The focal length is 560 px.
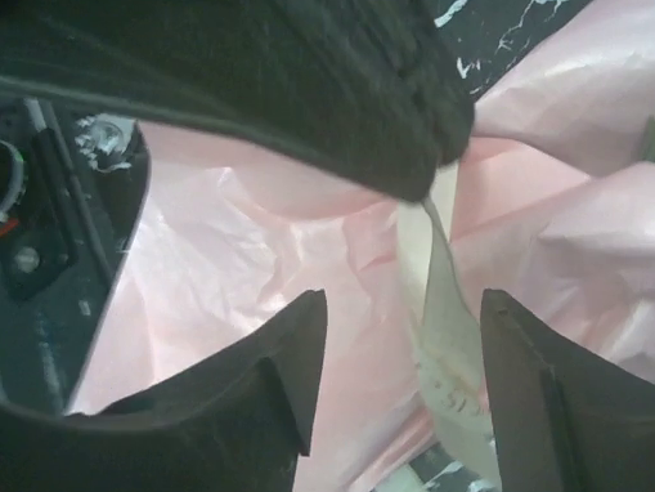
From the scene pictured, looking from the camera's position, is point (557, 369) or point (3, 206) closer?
point (557, 369)

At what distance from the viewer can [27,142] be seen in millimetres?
502

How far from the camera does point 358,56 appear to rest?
0.215ft

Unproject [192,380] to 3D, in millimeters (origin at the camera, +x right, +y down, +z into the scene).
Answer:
(-20, 20, 89)

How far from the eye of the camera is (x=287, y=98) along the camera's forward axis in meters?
0.075

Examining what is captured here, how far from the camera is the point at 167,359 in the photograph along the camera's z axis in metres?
0.333

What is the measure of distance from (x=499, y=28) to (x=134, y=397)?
29.7 cm

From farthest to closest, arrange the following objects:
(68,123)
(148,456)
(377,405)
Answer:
(68,123)
(377,405)
(148,456)

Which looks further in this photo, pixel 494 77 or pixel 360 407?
pixel 494 77

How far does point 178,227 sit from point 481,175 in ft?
0.554

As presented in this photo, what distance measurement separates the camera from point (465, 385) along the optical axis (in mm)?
210

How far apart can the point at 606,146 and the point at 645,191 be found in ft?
0.194

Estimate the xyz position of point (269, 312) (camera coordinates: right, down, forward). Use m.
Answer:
(-0.029, 0.035, 0.302)

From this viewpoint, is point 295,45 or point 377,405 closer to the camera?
point 295,45

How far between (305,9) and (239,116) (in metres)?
0.023

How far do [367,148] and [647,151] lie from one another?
19.4 centimetres

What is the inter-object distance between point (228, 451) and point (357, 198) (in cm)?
21.4

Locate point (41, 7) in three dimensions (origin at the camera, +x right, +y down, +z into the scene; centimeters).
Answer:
(-4.0, -3.4, 8.5)

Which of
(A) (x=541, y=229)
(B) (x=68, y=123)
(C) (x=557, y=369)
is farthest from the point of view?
(B) (x=68, y=123)

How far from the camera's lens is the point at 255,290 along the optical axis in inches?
11.96

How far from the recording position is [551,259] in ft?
0.667

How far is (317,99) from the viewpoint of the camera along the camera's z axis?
0.237 ft

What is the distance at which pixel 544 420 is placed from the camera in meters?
0.076
